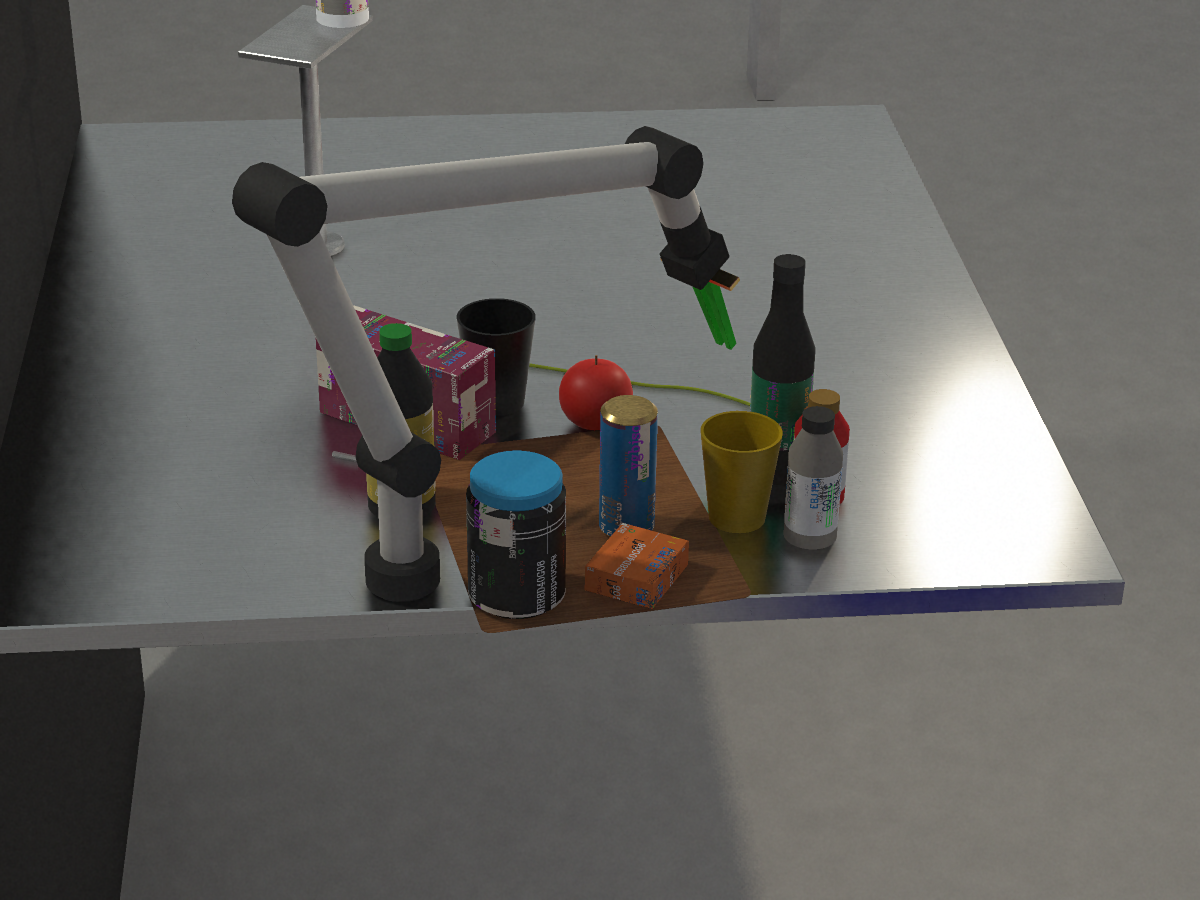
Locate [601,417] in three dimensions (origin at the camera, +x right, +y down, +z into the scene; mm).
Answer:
(1, -30, 2148)

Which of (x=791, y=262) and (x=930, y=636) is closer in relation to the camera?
(x=791, y=262)

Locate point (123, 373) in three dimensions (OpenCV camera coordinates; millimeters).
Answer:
(-506, -81, 2465)

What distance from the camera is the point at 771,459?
2.175 m

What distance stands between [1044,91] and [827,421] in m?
3.686

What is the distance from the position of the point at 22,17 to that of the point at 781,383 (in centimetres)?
97.6

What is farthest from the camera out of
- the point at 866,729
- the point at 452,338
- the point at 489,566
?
the point at 866,729

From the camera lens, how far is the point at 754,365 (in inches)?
88.40

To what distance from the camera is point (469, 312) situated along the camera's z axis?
239.4 cm

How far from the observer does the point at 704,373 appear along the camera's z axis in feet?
8.141

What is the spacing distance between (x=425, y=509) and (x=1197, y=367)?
2.583 metres

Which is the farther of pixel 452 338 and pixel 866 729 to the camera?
pixel 866 729

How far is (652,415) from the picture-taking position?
2141 mm

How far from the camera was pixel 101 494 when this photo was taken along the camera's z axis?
7.414 feet

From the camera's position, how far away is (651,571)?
210.7 cm

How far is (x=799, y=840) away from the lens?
325.6 cm

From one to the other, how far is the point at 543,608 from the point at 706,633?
161.6 cm
